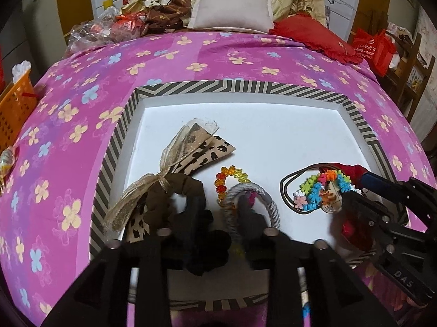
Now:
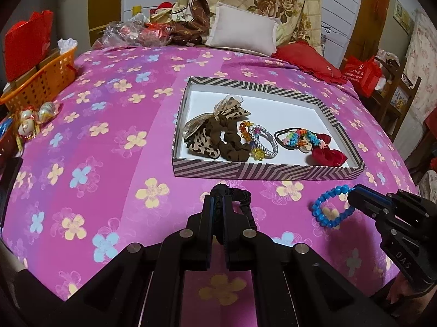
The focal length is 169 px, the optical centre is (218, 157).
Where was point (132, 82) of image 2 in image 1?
[78, 104]
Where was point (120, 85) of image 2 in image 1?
[65, 113]
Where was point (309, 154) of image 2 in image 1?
[335, 213]
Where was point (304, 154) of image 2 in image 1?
[328, 215]
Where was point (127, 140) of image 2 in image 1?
[64, 216]
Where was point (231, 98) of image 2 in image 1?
[195, 127]
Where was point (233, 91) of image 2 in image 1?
[209, 98]
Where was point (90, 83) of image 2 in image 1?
[46, 109]
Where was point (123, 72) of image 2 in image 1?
[78, 88]
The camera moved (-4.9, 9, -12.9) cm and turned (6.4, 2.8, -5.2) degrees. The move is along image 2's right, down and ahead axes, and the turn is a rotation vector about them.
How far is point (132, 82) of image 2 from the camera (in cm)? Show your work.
Same point in image 1: (78, 104)
Lens distortion: too large to triangulate
Depth by eye ≈ 34.9 cm
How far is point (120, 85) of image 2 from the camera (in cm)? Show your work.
Same point in image 1: (65, 113)
Lens distortion: too large to triangulate
Depth by eye ≈ 33.2 cm
